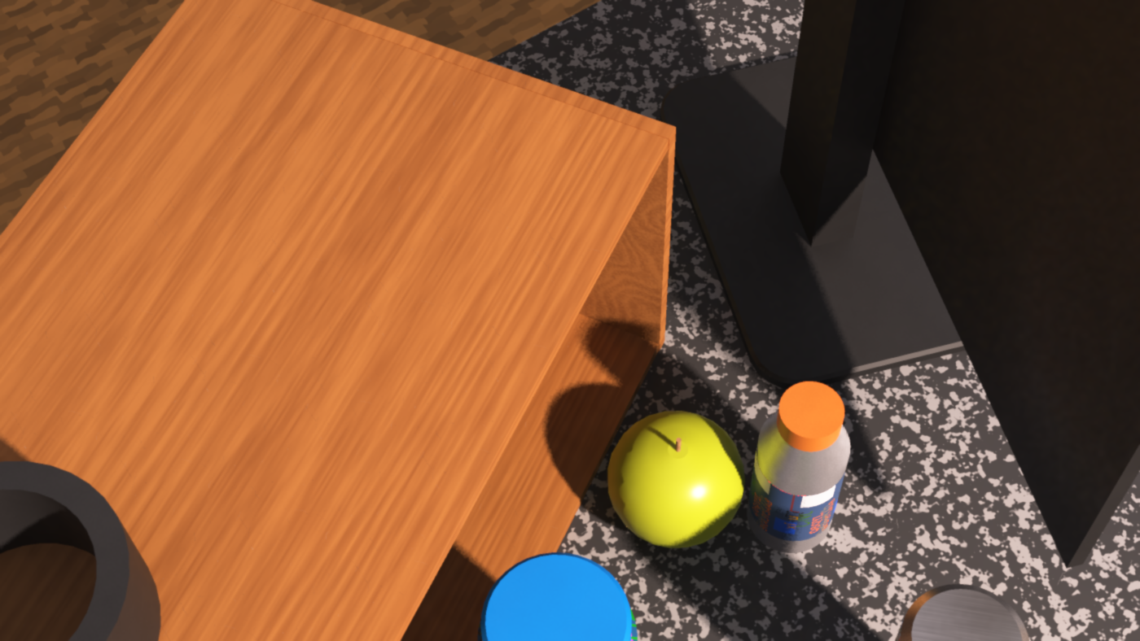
- What's the camera's distance to the bottle seen at (799, 468) (cm)? Round it.
- around 76 centimetres
- What's the camera's distance to the point at (925, 612) (cm)? Round it.
- around 68 centimetres
- What's the camera's distance to the monitor seen at (979, 199) (cm)? Round it.
- around 73 centimetres
- What's the camera's distance to the point at (778, 148) (cm)? Round it.
- around 96 centimetres
